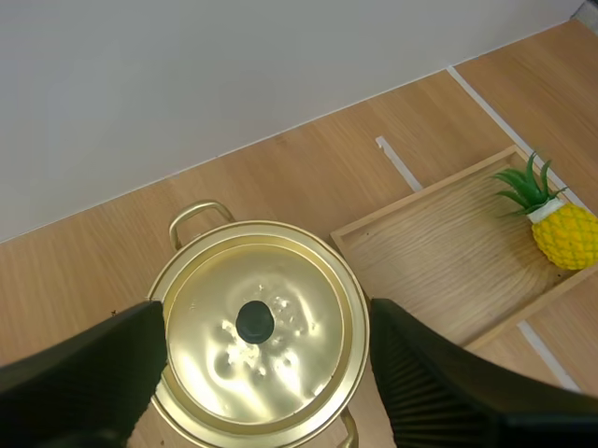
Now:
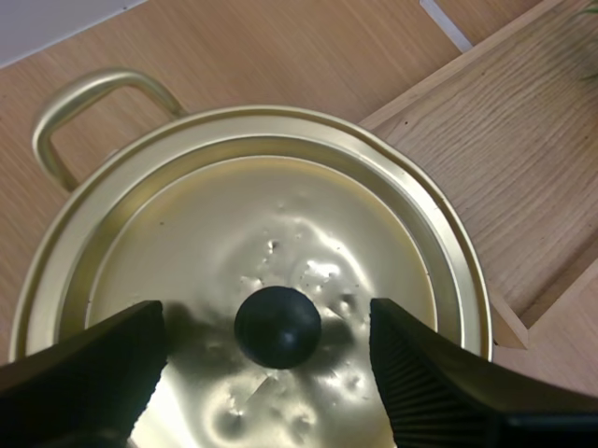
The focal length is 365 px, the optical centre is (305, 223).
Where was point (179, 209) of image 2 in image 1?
[222, 264]
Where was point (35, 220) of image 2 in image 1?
[149, 264]
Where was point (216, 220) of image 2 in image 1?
[238, 271]
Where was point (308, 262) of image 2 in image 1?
[277, 297]
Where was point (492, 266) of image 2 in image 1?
hidden
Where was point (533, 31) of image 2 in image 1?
[465, 183]
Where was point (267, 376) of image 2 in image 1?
[247, 346]
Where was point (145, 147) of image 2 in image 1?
[212, 234]
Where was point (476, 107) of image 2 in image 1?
[416, 228]
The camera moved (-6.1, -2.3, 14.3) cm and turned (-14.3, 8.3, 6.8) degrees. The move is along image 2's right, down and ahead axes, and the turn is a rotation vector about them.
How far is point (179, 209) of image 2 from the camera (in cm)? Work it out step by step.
In image 1: (222, 264)
Lens distortion: small
Without the rotation = (222, 264) rotated by (14.3, -8.3, -6.8) degrees = (164, 186)
Shift in y = 186 - 209 = -23 px
Pixels from centre = 186 - 223 = -37 px
Depth = (focal length * move down - pixels from centre * move ahead) / shift = (365 * (-2.3) - (-37) * 14.3) / (-23) = (-839.5 - (-529.1)) / (-23) = -310.4 / (-23) = 13.5 cm
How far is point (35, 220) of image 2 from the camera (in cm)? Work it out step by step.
In image 1: (149, 264)
Lens distortion: small
Without the rotation = (149, 264) rotated by (14.3, -8.3, -6.8) degrees = (83, 195)
Shift in x = 83 - 35 = 48 px
Pixels from centre = 83 - 305 = -222 px
Depth = (focal length * move right - pixels from centre * move ahead) / shift = (365 * (-6.1) - (-222) * 14.3) / 48 = (-2226.5 - (-3174.6)) / 48 = 948.1 / 48 = 19.8 cm
